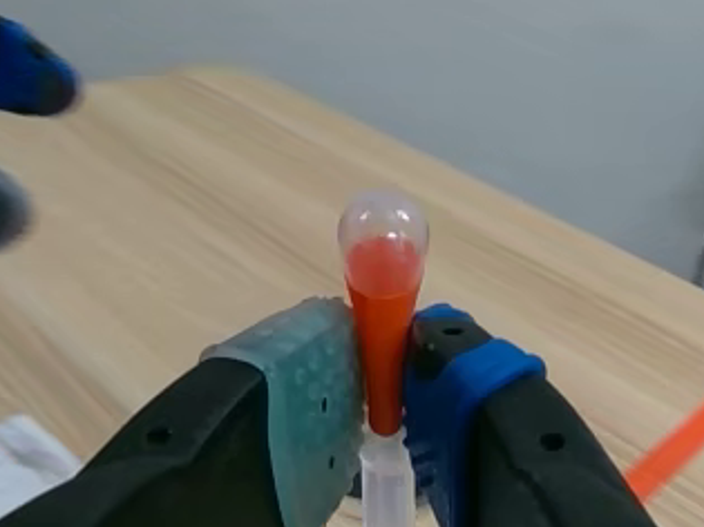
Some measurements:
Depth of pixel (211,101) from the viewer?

35.0 inches.

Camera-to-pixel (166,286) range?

23.6 inches.

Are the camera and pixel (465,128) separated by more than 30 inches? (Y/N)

Y.

